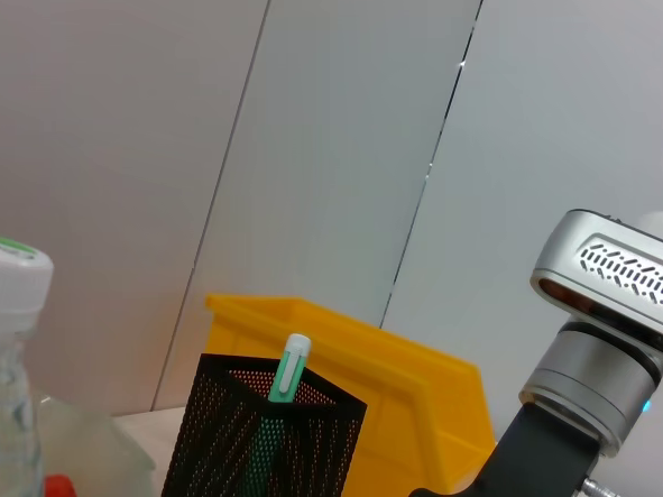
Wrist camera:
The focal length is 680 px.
Operator: What distance separates the pen holder at (258, 452) from the camera?
Robot: 34.6 centimetres
Operator: what depth is the yellow bin at (427, 396) at
Robot: 44.0 centimetres
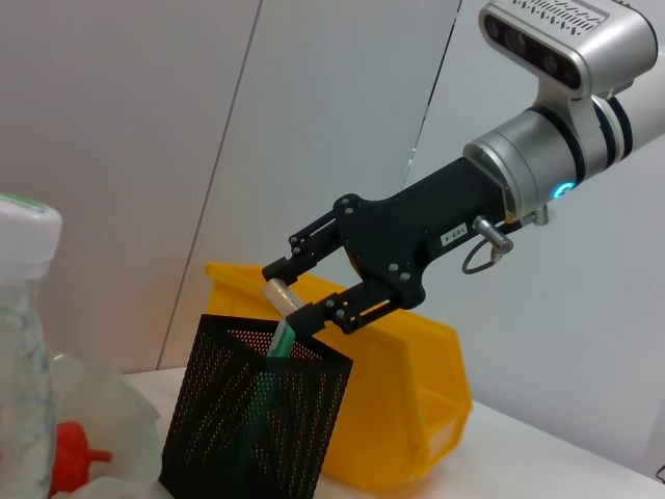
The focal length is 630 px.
Operator: What distance separates the eraser at (276, 295) from the camera?
Robot: 39.2 centimetres
Operator: what depth is the green stick at (284, 339) at
Robot: 39.7 centimetres
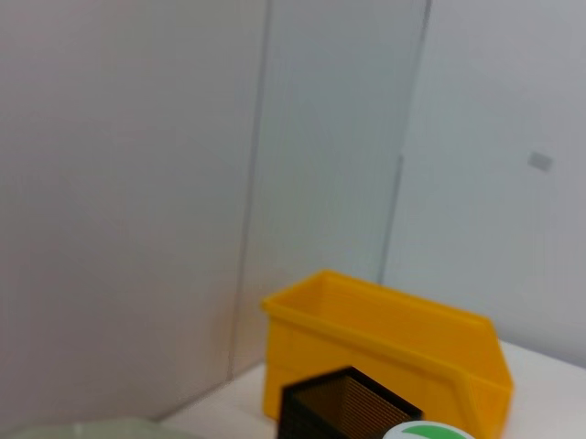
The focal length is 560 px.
Operator: What distance separates the point at (380, 172) from the camera?
Robot: 83.7 centimetres
Operator: what depth is the point at (126, 313) at
Robot: 45.5 centimetres
